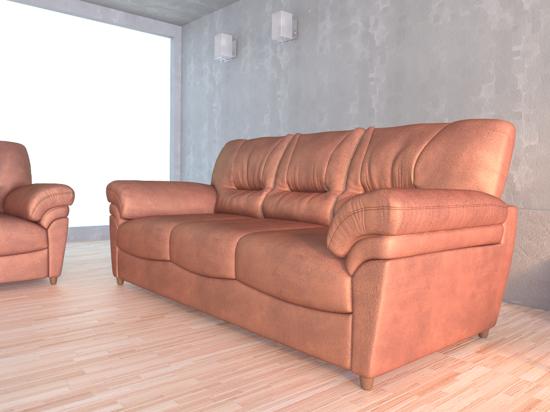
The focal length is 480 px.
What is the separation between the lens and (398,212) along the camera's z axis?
1.40 meters

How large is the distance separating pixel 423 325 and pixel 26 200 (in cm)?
241

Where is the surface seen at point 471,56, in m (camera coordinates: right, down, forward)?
(1.24, -0.95, 3.01)

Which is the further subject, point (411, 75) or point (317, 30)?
point (317, 30)

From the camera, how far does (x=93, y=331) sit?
2.08 m

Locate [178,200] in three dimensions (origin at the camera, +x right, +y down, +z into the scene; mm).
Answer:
(-624, -36, 3064)

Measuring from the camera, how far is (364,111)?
12.0ft

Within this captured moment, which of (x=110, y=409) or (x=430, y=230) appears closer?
(x=110, y=409)

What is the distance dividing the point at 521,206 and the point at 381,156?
3.57ft

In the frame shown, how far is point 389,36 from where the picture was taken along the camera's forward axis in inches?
136

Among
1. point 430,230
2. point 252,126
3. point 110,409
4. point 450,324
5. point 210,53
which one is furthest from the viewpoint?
point 210,53

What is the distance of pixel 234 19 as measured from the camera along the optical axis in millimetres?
4853

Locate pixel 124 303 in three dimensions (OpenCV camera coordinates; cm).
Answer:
(-80, 52, 253)

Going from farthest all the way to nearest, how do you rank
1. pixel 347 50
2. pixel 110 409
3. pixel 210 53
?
pixel 210 53, pixel 347 50, pixel 110 409

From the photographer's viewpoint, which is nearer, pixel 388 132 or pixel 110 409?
pixel 110 409

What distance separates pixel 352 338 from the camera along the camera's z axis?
155 centimetres

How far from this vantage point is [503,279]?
2.02m

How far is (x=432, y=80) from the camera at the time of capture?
3.22m

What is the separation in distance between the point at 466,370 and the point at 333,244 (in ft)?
2.27

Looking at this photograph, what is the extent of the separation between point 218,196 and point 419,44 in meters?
1.73

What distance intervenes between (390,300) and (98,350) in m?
1.14

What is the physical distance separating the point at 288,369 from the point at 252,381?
0.54ft

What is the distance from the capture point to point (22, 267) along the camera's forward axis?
2807mm
